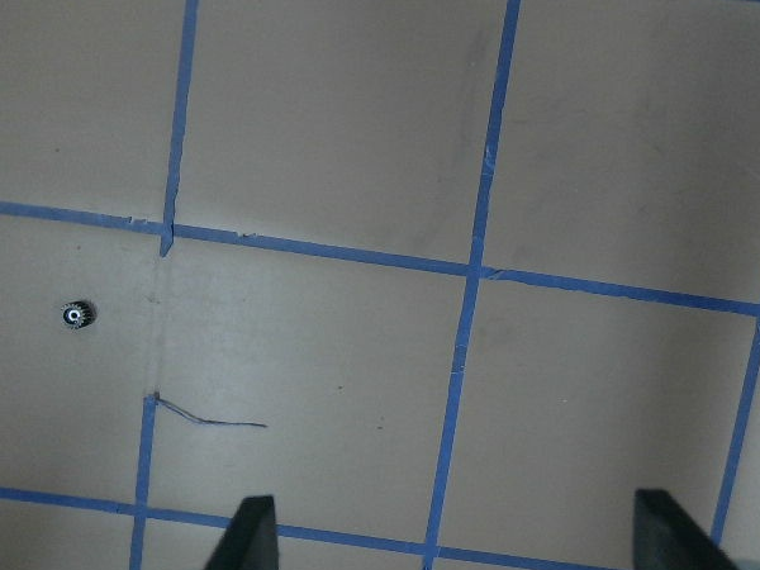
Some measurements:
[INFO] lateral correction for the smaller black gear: Left
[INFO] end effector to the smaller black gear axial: 0.311 m
